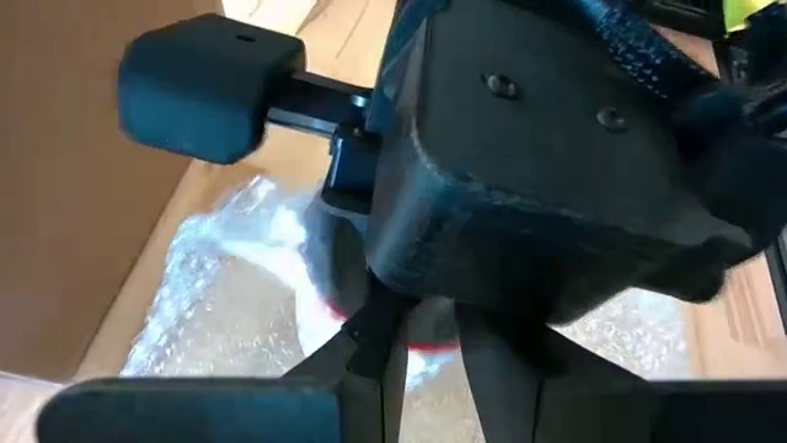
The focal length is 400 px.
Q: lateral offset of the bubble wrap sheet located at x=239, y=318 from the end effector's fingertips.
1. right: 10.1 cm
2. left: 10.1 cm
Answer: 2.
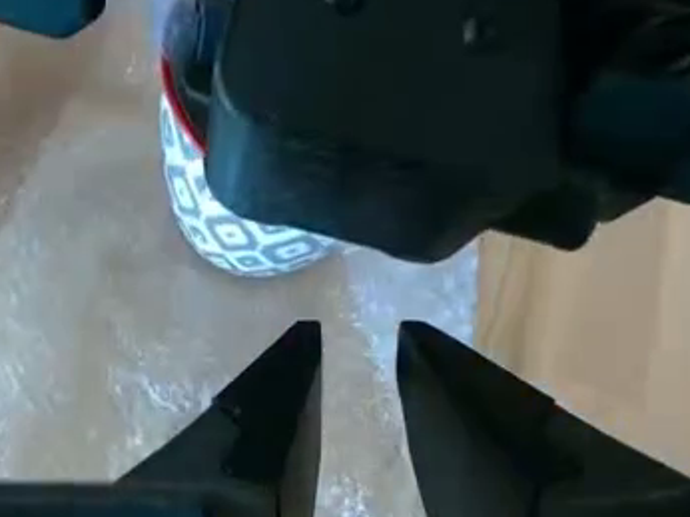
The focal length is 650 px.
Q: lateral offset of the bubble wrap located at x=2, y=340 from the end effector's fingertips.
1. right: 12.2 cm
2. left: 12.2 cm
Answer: 2.
